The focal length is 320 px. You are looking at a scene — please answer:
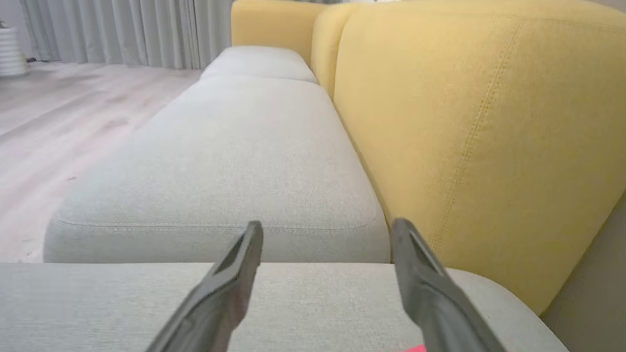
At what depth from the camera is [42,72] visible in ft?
9.292

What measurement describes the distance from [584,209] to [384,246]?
30.4 cm

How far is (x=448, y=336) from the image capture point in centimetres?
6.4

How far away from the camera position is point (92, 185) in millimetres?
536

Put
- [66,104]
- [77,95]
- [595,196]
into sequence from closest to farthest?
[595,196]
[66,104]
[77,95]

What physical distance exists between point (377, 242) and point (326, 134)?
0.375m

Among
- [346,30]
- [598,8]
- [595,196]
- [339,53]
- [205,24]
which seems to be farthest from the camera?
[205,24]

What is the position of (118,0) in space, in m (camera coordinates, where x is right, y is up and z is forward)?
(-1.813, 1.634, 3.110)

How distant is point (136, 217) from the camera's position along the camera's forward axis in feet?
1.585

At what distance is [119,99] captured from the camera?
222.1cm

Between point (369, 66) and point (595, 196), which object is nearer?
point (595, 196)

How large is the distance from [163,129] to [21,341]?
56.8 cm

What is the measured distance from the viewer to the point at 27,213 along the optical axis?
102.8 centimetres

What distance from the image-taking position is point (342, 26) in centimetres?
142.5

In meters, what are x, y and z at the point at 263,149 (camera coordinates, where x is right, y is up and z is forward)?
(-0.102, 0.053, 0.673)

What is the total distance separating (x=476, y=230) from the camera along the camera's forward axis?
1.526 ft

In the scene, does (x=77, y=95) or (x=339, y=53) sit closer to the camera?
(x=339, y=53)

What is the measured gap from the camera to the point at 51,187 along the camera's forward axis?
1175 millimetres

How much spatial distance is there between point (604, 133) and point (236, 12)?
262.4 centimetres

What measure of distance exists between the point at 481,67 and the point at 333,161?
33.7cm

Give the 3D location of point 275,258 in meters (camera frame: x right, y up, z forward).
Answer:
(-0.059, -0.128, 0.488)

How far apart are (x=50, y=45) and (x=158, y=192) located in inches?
148.72

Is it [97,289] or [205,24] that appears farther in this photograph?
[205,24]
